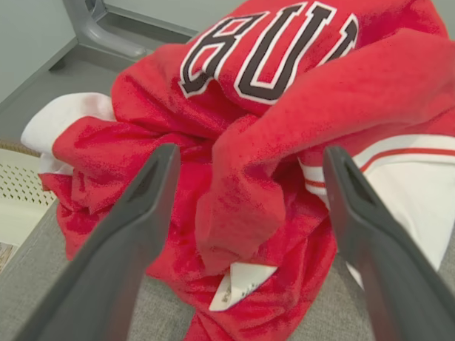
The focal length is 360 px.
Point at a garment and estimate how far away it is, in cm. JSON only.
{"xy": [319, 69], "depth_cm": 15.4}
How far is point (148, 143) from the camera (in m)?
0.20
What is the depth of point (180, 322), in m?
0.20
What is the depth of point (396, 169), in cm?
20.5
